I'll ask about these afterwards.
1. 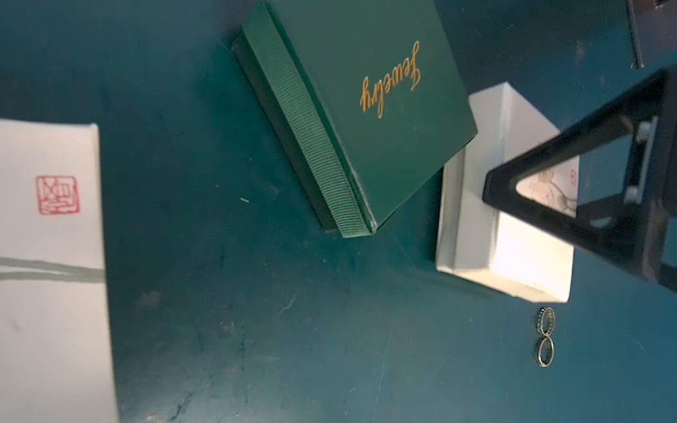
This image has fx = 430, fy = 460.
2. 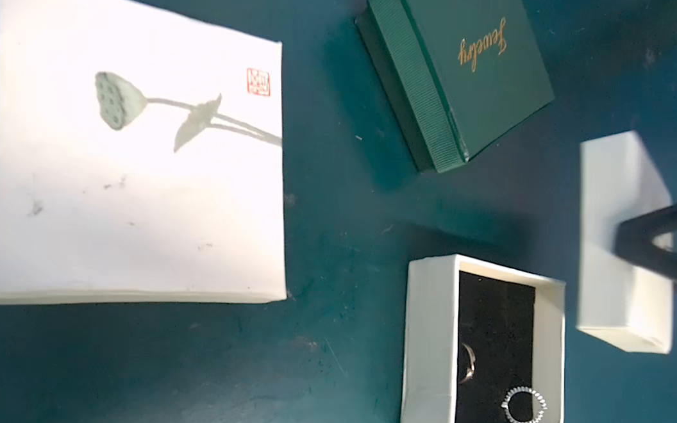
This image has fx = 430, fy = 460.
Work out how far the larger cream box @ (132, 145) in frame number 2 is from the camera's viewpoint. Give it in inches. The larger cream box @ (132, 145) in frame number 2 lies at roughly 5.0 inches from the camera.
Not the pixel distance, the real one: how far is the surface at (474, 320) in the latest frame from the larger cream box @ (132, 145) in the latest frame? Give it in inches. The vector from the surface at (474, 320) in the latest frame to the larger cream box @ (132, 145) in the latest frame has a length of 7.0 inches.
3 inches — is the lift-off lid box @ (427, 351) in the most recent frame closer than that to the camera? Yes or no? No
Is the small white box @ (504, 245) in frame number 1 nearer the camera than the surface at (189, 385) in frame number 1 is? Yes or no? No
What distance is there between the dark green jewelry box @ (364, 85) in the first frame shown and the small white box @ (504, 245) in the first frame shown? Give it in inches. In the real scene, the dark green jewelry box @ (364, 85) in the first frame shown and the small white box @ (504, 245) in the first frame shown are separated by 3.9 inches, point to point.
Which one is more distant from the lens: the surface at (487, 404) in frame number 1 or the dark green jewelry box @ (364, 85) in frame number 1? In terms of distance to the camera, between the surface at (487, 404) in frame number 1 and the dark green jewelry box @ (364, 85) in frame number 1 the larger belongs to the surface at (487, 404) in frame number 1.
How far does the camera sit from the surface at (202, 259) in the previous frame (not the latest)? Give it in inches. The surface at (202, 259) in the previous frame (not the latest) lies at roughly 6.1 inches from the camera.
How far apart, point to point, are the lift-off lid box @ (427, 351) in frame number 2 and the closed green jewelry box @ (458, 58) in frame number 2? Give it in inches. In the real scene, the lift-off lid box @ (427, 351) in frame number 2 and the closed green jewelry box @ (458, 58) in frame number 2 are separated by 5.1 inches, point to point.
